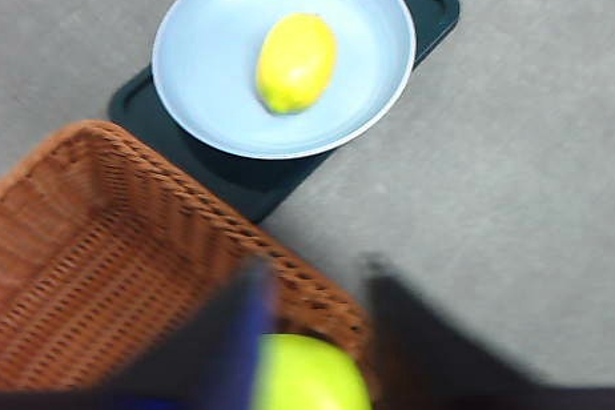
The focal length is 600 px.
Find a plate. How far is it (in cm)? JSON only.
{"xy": [213, 85], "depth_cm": 48.0}
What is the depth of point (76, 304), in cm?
39.9
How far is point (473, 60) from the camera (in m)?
0.481
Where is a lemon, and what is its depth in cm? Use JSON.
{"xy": [294, 61], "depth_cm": 42.6}
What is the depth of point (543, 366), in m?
0.367
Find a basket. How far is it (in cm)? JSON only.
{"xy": [53, 257], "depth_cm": 41.6}
